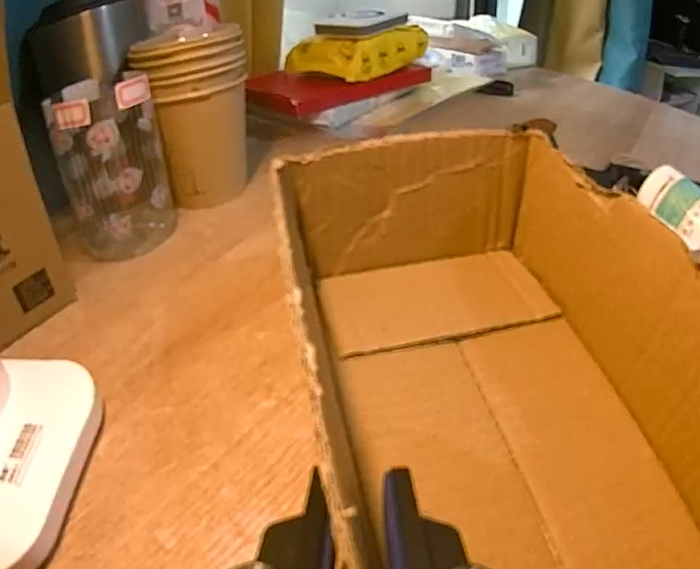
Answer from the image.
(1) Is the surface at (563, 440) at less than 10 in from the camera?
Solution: Yes
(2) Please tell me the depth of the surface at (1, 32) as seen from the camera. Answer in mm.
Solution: Around 151 mm
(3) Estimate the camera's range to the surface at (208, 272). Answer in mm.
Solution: Around 258 mm
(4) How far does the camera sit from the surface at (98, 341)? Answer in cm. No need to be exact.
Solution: Around 22 cm
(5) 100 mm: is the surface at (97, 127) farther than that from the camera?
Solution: Yes
